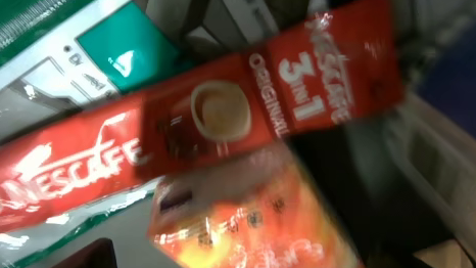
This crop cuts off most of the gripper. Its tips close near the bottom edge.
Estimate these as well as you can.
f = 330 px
[request] I'd like the distance from the camera to the orange packet located at (255,240).
[reply] about 100 mm
[request] Report the horizontal and vertical correction that brings the gripper in line with the orange packet located at (255,240).
[reply] right: 5 mm / up: 0 mm
